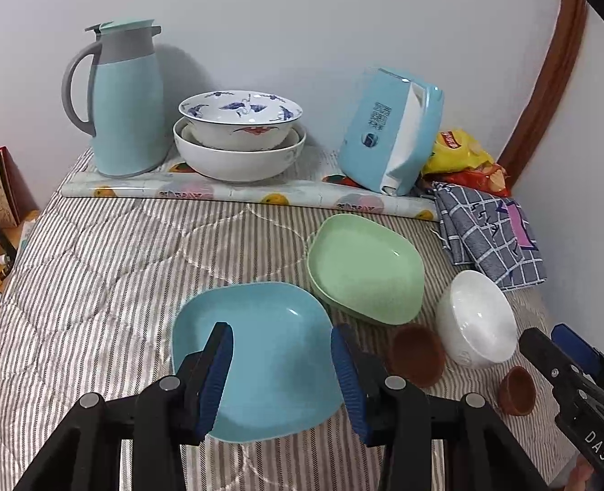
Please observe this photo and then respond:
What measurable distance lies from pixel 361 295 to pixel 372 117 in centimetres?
26.4

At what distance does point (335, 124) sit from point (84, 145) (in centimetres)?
51.7

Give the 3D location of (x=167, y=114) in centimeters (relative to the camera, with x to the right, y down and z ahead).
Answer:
(-24.1, -24.4, 42.7)

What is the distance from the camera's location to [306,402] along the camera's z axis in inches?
8.43

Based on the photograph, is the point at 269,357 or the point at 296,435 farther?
the point at 269,357

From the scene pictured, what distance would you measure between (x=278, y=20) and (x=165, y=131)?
264 millimetres

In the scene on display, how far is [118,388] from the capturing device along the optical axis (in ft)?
0.608

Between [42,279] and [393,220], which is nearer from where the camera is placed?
[42,279]

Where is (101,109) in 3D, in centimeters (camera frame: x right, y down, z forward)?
(-26.6, -19.1, 27.2)

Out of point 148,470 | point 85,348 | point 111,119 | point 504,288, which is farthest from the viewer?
point 504,288

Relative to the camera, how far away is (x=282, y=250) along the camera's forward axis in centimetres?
33.3

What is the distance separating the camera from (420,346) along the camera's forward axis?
26.6cm

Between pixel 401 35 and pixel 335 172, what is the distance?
0.989 feet

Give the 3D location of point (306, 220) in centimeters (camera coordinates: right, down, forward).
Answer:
(0.7, -3.4, 37.8)

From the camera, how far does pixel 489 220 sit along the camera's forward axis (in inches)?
16.25

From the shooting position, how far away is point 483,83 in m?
0.442

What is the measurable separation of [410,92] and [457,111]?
269 millimetres

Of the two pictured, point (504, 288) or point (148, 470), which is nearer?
point (148, 470)

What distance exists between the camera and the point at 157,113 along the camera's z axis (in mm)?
340

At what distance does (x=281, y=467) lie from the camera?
0.178 metres

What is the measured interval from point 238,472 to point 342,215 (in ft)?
1.013

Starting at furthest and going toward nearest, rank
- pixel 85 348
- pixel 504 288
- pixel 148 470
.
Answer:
1. pixel 504 288
2. pixel 85 348
3. pixel 148 470

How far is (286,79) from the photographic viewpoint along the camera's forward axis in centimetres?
42.7
